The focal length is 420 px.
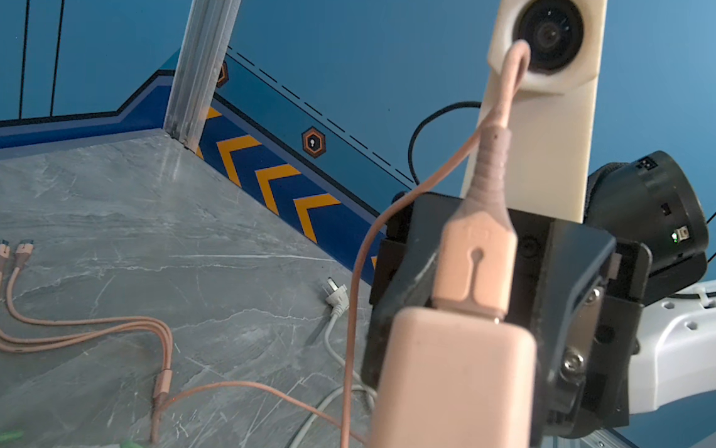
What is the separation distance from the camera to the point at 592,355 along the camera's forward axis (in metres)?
0.140

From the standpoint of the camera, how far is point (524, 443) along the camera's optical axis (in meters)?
0.065

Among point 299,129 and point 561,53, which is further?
point 299,129

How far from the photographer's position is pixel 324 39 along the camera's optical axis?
0.673 metres

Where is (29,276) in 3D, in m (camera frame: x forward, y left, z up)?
(0.455, 0.298, -0.049)

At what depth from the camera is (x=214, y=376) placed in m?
0.445

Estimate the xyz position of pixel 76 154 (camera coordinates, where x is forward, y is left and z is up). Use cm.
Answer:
(62.2, 34.9, 8.0)

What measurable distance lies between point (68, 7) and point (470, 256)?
2.130 feet

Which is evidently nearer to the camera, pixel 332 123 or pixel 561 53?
pixel 561 53

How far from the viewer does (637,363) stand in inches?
8.66

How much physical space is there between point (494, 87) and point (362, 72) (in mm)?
545

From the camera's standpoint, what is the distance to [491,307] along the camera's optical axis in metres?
0.075

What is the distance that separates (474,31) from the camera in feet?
1.887

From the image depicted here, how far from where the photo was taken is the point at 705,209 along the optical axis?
502 millimetres

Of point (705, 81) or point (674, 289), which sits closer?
point (674, 289)

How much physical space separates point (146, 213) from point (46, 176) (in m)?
0.104

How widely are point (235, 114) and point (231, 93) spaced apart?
0.102ft
